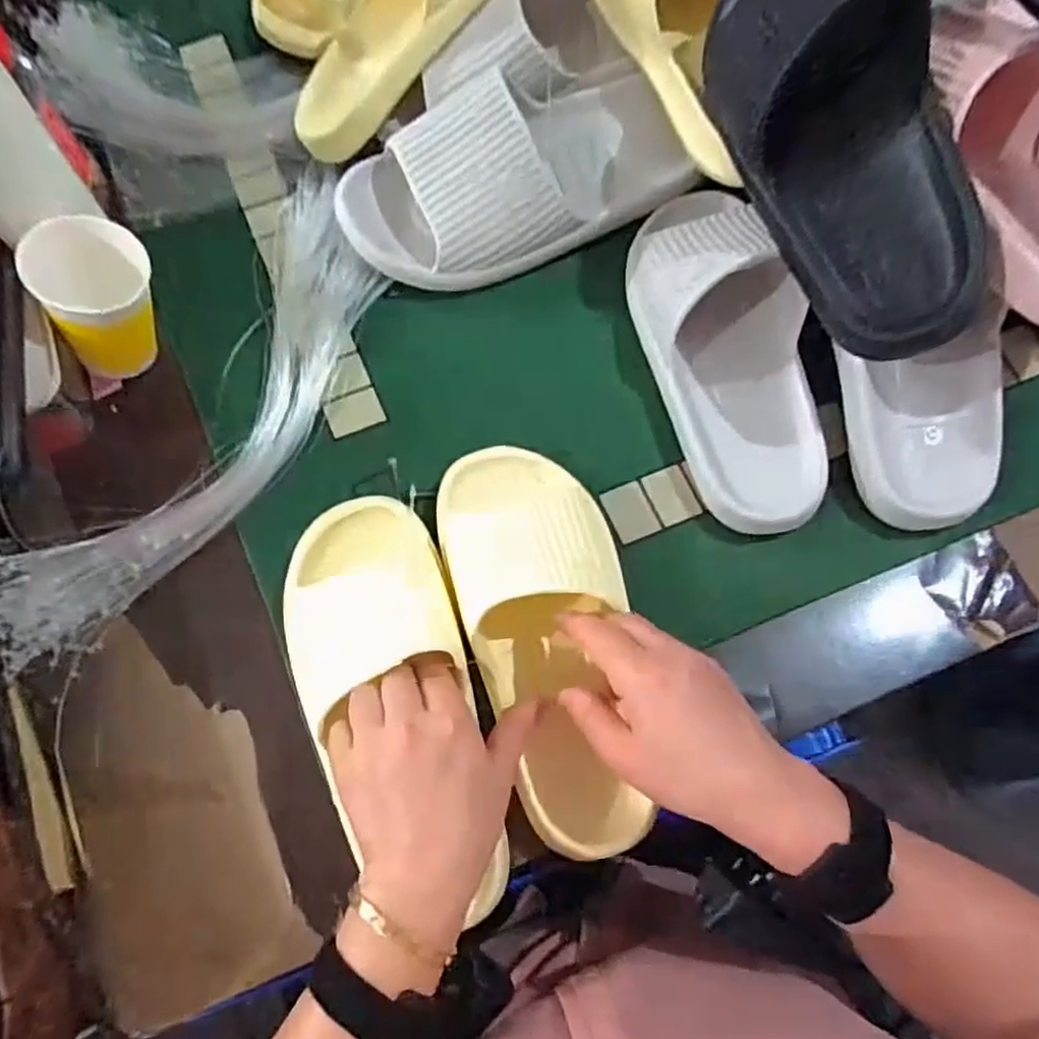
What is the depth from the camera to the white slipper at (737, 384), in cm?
46.6
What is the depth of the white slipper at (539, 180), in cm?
49.5
